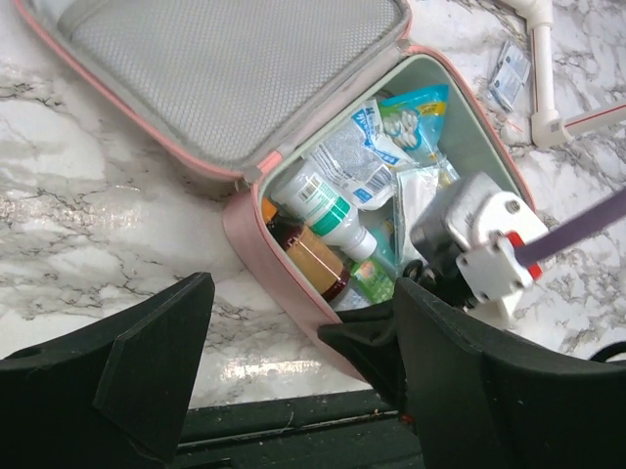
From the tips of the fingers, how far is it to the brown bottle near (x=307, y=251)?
The brown bottle near (x=307, y=251) lies roughly 156mm from the fingertips.
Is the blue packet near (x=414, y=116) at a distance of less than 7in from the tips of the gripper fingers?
No
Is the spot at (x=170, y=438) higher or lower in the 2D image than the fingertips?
In the 2D image, the spot at (x=170, y=438) appears lower than the fingertips.
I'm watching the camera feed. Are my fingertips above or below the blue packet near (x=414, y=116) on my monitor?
The fingertips appear below the blue packet near (x=414, y=116) in the shot.
